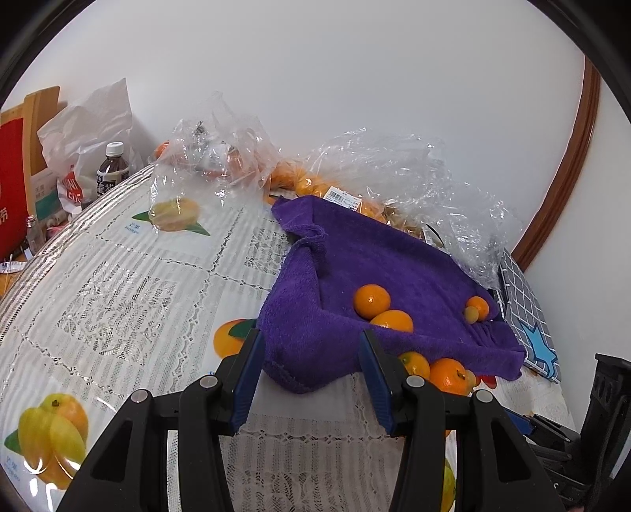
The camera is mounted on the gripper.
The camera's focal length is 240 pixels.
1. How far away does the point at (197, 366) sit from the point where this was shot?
129 millimetres
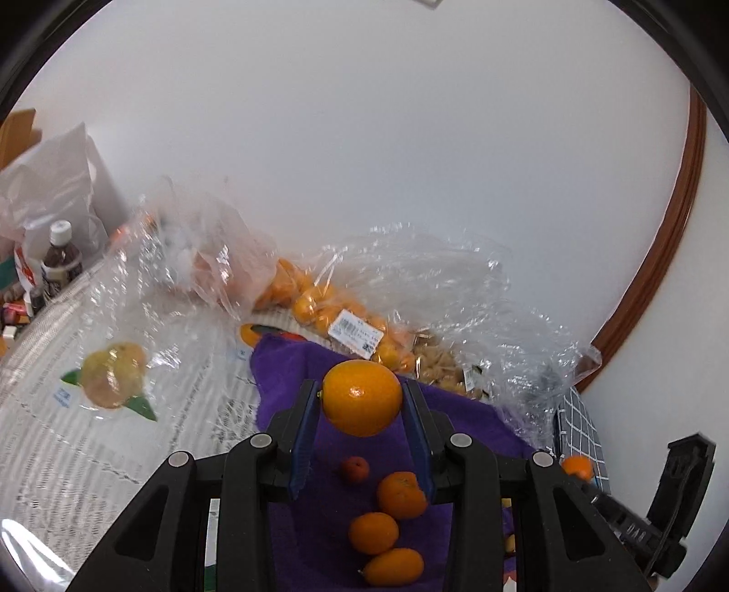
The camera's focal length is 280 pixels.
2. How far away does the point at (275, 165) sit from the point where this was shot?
324 millimetres
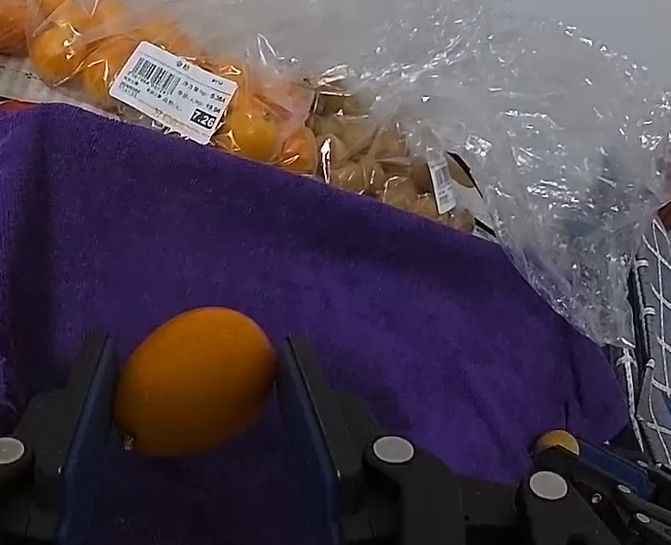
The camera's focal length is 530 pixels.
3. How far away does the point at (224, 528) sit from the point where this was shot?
144 millimetres
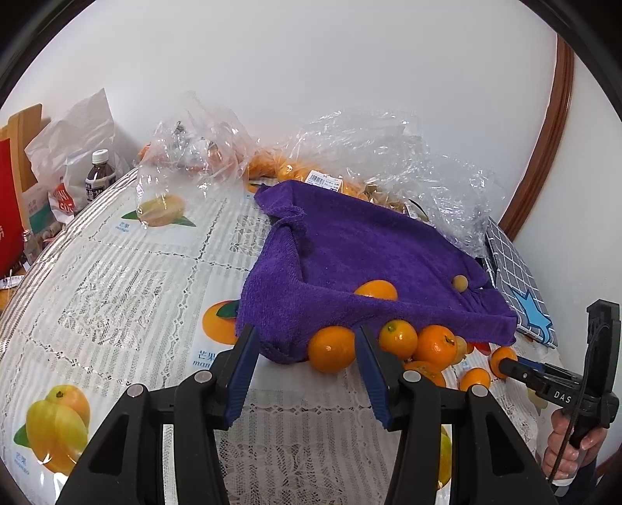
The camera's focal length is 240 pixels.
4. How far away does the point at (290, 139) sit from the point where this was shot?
386 millimetres
